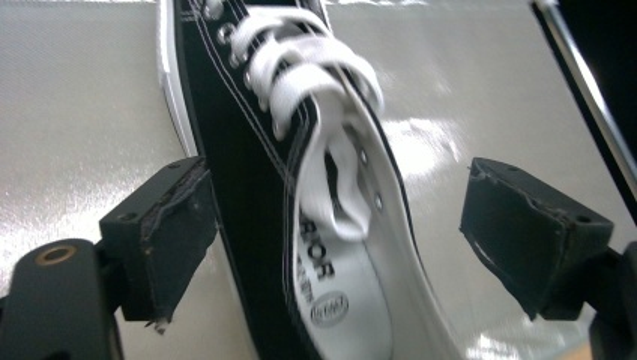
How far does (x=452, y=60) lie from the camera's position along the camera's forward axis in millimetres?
317

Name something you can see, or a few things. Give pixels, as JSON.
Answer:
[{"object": "black-and-white sneaker", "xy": [301, 186]}]

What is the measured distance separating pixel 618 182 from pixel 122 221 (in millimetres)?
450

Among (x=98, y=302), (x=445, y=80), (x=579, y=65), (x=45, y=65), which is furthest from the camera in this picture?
(x=579, y=65)

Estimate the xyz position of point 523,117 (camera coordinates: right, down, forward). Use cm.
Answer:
(20.6, -6.3, 32.6)

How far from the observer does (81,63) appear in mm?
223

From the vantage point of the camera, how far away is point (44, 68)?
0.706 feet

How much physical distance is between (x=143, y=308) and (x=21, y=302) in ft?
0.07

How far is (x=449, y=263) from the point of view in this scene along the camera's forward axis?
25.8cm

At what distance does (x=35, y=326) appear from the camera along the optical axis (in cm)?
5.0

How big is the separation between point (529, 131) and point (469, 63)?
9.0cm

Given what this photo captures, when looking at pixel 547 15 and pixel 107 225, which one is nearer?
pixel 107 225

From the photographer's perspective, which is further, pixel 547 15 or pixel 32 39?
pixel 547 15

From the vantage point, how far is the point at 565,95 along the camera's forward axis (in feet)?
1.17

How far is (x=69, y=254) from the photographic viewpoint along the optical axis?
0.211 feet

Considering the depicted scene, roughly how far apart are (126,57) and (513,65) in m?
0.36

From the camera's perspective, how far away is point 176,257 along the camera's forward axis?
78mm

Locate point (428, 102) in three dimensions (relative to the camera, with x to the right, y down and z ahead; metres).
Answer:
(0.100, -0.070, 0.294)
